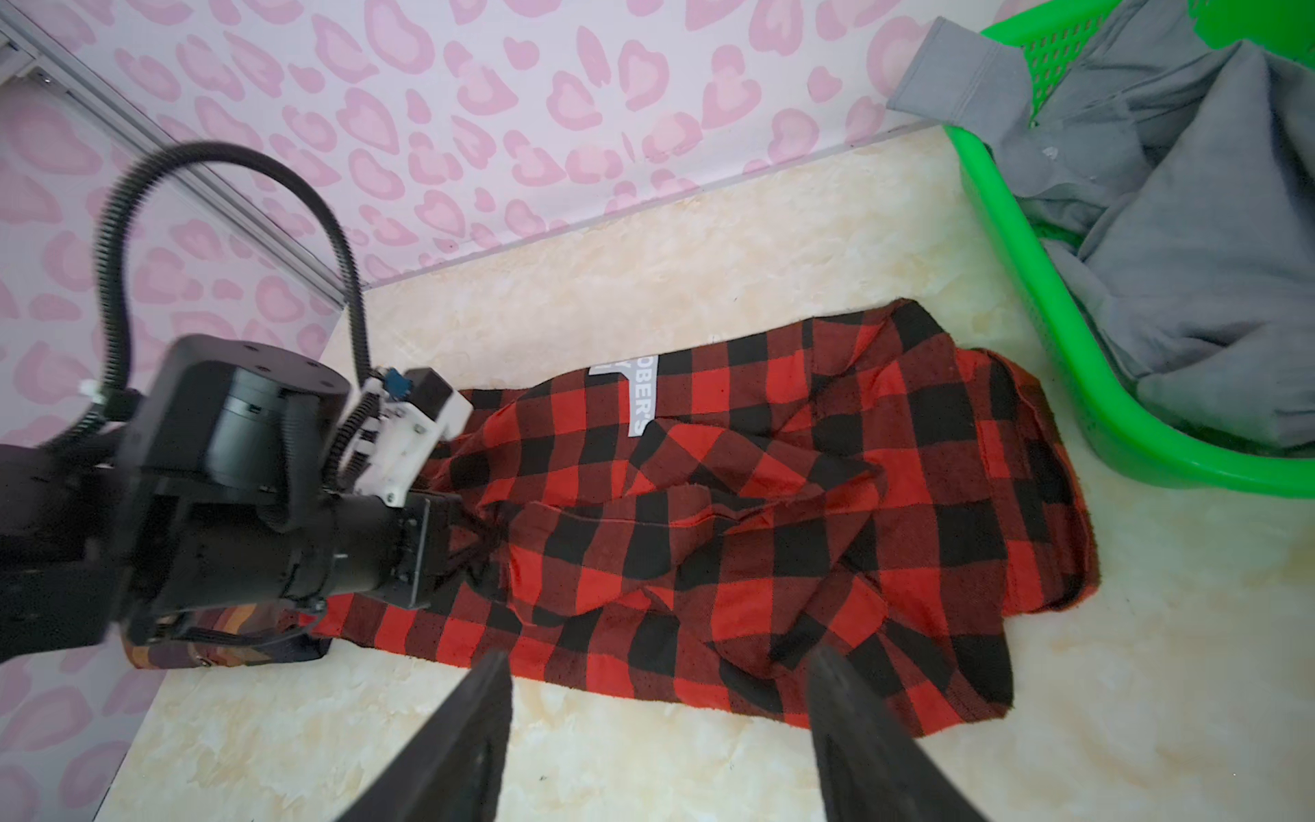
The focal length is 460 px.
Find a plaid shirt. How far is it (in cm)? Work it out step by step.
Pixel: (842, 498)
Endpoints: (691, 704), (751, 336)
Span in pixels = sqrt((751 - 691)^2 + (704 - 336)^2) = 373 px
Actual span ≈ 27.0 cm
Depth = focal length * actual span / span in pixels = 460 * 27.0 / 373 = 33.3 cm
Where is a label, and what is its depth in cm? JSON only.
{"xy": [641, 369], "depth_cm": 44.4}
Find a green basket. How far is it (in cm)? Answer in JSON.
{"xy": [1139, 446], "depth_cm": 21.7}
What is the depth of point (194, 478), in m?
0.201
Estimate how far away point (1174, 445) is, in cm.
20.9
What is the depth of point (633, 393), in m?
0.440
